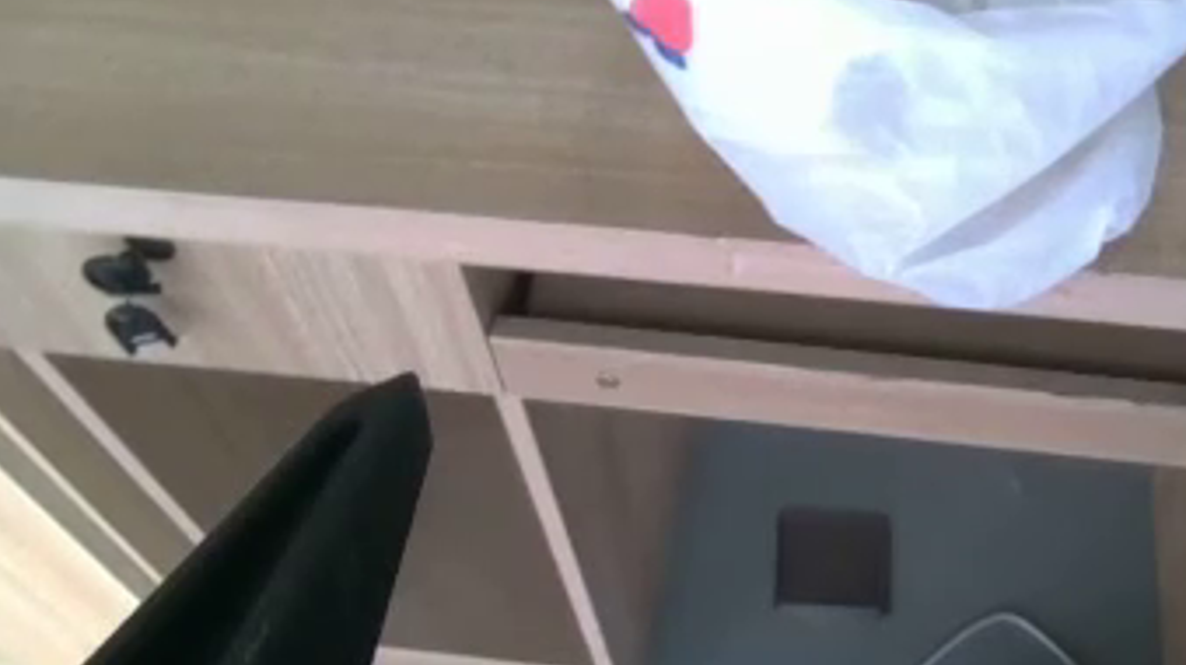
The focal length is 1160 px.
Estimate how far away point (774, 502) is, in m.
1.19
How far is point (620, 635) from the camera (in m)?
0.96
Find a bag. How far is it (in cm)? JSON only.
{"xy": [904, 15], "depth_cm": 38.7}
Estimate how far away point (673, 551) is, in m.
1.16
